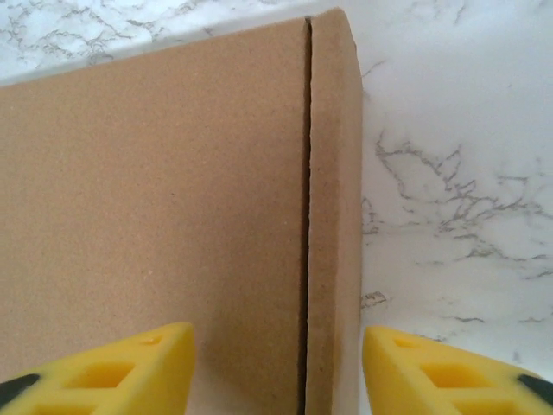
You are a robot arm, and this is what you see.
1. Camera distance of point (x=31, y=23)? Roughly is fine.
23 cm
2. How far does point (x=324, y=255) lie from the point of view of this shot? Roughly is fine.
8 cm
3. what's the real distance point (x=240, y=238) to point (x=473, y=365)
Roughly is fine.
6 cm
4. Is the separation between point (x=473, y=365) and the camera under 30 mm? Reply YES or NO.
NO
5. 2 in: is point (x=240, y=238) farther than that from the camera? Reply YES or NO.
YES
